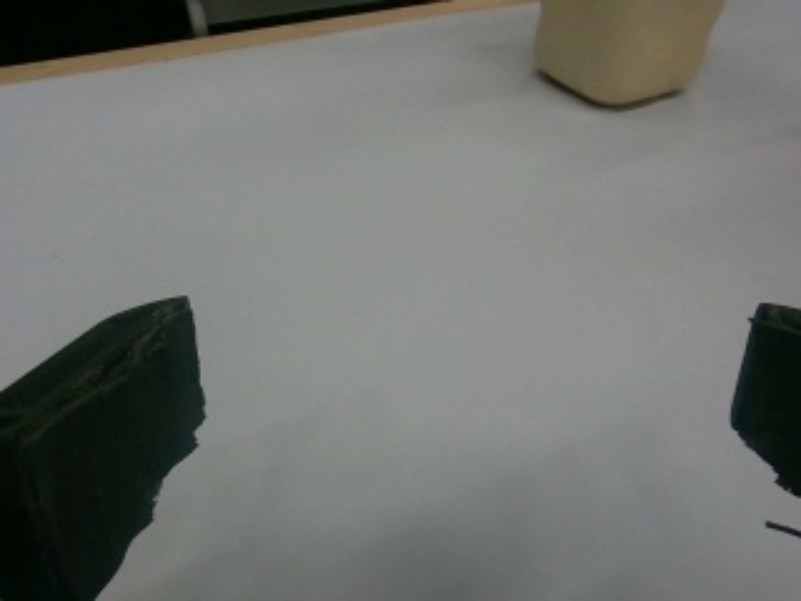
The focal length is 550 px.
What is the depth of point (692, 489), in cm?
15.2
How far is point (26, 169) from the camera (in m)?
0.27
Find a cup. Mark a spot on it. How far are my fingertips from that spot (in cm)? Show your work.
Where the fingertips would meet: at (461, 337), depth ≈ 11.4 cm
Cup: at (632, 48), depth ≈ 29.2 cm
Ahead = object depth - fingertip depth = 29.2 - 11.4 = 17.8 cm
Right of the fingertips ≈ 10.7 cm
Down from the fingertips ≈ -14.4 cm
Straight-line distance = sqrt(ahead^2 + right^2 + down^2) = sqrt(17.8^2 + 10.7^2 + (-14.4)^2) = 25.3 cm
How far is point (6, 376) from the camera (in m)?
0.18
